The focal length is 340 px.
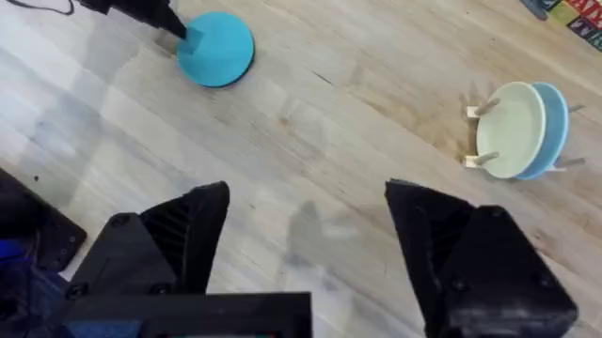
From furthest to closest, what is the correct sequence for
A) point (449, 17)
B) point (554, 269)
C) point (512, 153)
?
point (449, 17)
point (554, 269)
point (512, 153)

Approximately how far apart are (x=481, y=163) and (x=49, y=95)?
639 millimetres

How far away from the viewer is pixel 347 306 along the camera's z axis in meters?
0.47

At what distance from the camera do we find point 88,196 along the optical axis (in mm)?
508

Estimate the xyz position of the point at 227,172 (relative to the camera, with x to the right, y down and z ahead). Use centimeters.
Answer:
(-11.3, 1.2, 49.7)

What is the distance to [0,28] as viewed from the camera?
545 millimetres

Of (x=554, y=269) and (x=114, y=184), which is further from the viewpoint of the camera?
(x=114, y=184)

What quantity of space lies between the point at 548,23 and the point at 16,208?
0.79 m

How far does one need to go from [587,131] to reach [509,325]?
49.9cm

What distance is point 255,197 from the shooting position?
0.49 metres

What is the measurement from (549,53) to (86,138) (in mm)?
684

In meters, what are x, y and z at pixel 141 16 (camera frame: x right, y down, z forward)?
(-0.195, -0.177, 0.409)

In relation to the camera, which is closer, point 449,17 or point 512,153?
point 512,153

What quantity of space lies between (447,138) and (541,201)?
0.488ft

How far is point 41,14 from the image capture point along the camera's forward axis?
543 mm

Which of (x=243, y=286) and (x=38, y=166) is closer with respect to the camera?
(x=243, y=286)

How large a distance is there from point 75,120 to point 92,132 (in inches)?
1.35

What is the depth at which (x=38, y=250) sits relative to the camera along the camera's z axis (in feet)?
1.61

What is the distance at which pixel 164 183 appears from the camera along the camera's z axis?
19.76 inches

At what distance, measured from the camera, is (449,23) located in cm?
49.6

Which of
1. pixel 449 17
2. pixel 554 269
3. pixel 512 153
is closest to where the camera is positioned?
pixel 512 153

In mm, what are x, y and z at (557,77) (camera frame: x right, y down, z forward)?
(351, -121, 478)

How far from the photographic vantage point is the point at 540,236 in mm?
458
